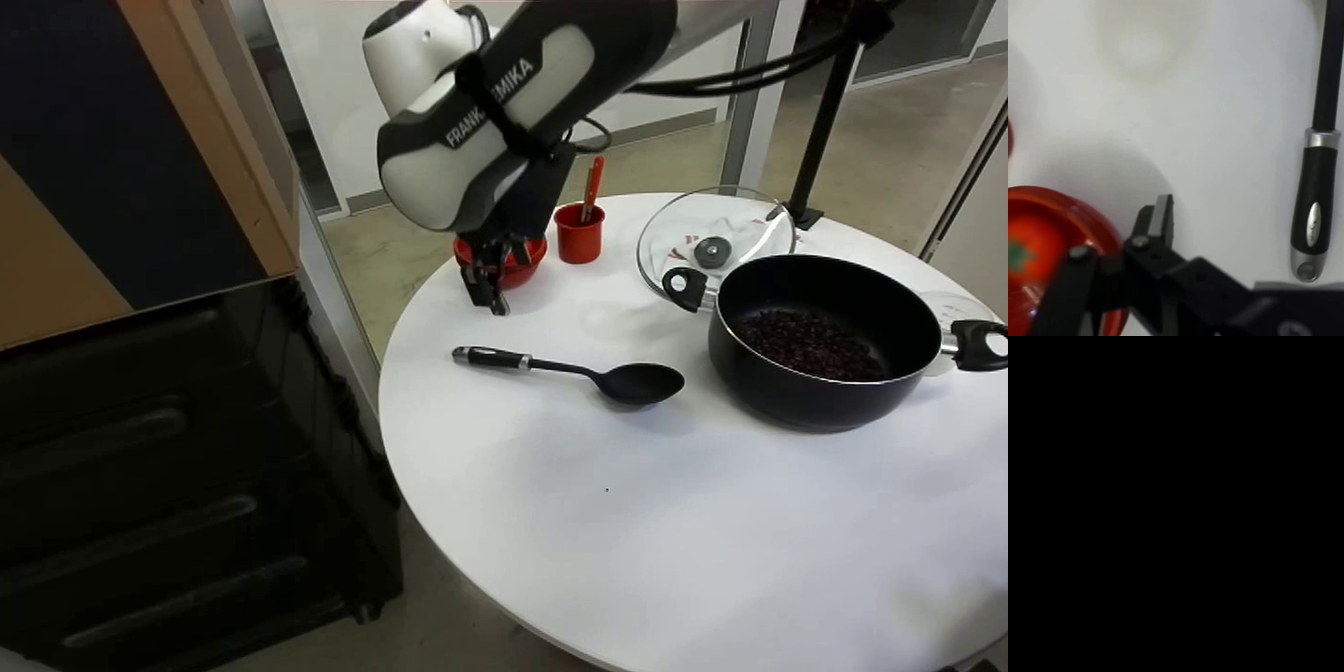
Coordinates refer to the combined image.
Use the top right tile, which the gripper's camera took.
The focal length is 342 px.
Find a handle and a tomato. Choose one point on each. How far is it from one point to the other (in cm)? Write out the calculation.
Handle: pixel (1314, 200), depth ≈ 25.8 cm
Tomato: pixel (1028, 247), depth ≈ 28.6 cm
Difference in the image plane ≈ 23.3 cm
Depth difference = 28.6 - 25.8 = 2.8 cm
Straight-line distance = √(difference in the image plane² + depth difference²) = √(23.3² + 2.8²) = 23.5 cm
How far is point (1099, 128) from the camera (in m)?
0.31
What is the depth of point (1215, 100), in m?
0.28
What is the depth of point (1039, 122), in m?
0.33
